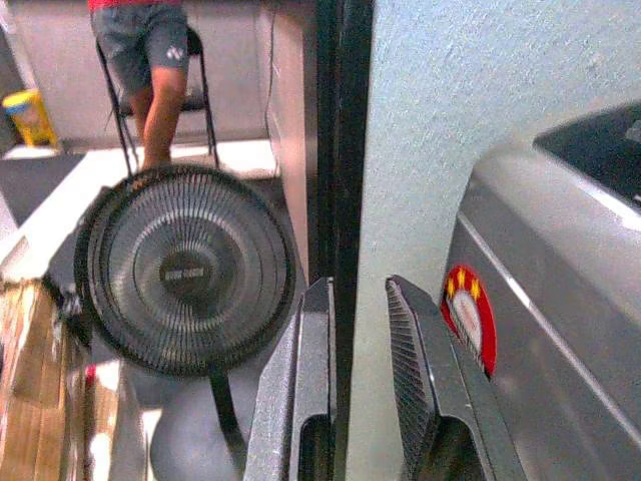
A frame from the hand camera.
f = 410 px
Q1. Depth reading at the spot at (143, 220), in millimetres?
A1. 586 mm.

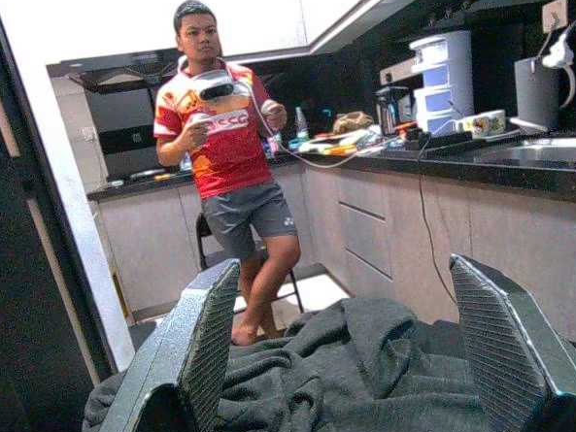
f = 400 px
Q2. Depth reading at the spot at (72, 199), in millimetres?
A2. 991 mm.

